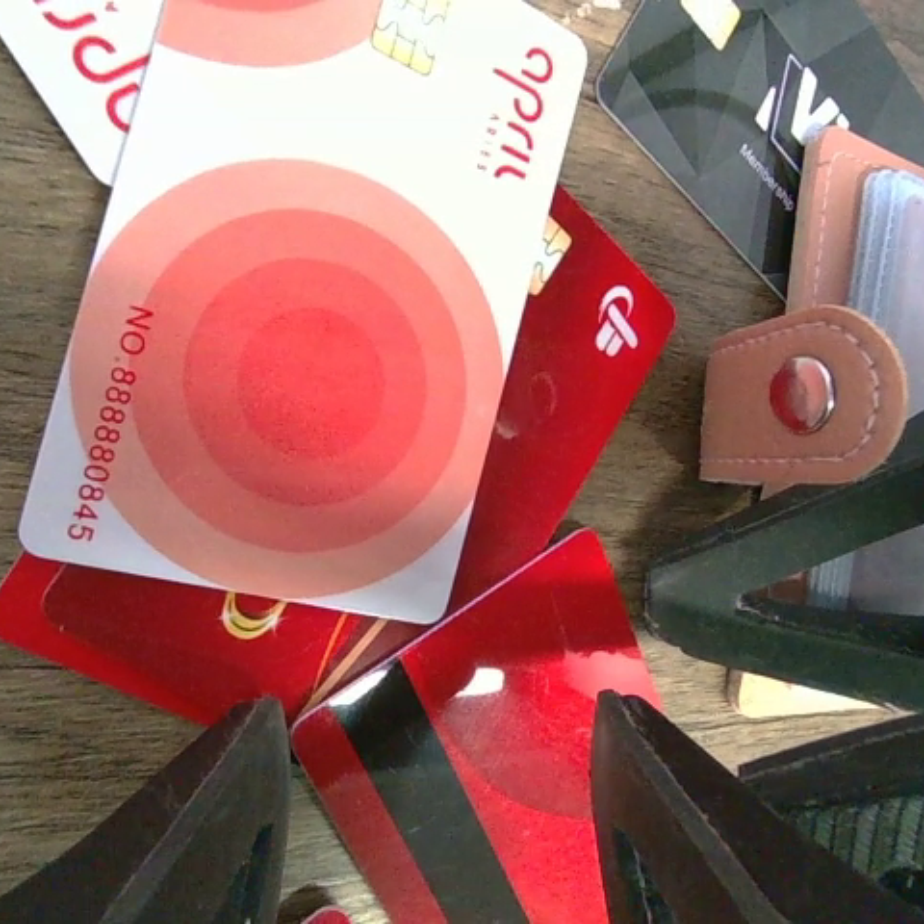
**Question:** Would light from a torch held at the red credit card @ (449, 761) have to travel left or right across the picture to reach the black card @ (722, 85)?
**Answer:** Right

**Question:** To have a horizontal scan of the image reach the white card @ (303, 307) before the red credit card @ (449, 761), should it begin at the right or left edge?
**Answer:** Left

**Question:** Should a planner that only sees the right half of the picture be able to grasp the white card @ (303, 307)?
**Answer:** No

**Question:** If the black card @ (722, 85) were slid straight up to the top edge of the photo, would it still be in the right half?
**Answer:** Yes

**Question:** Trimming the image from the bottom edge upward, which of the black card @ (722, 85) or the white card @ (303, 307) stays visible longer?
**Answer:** The black card

